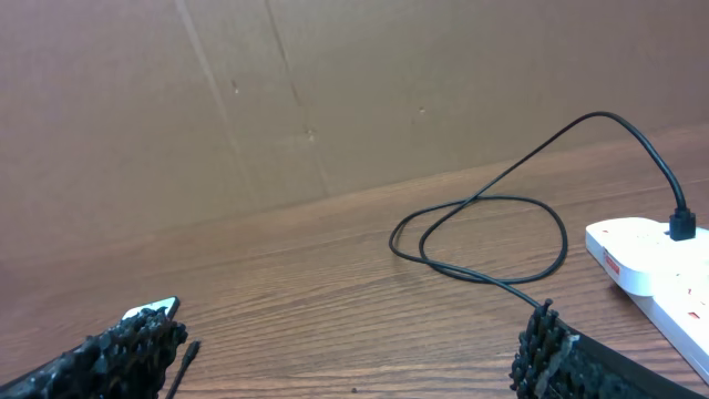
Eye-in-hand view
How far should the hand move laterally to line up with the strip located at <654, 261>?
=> Right: 21.7 cm
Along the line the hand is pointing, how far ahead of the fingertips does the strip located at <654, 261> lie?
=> Approx. 14.4 cm
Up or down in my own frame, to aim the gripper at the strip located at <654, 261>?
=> Down
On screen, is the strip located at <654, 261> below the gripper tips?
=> No
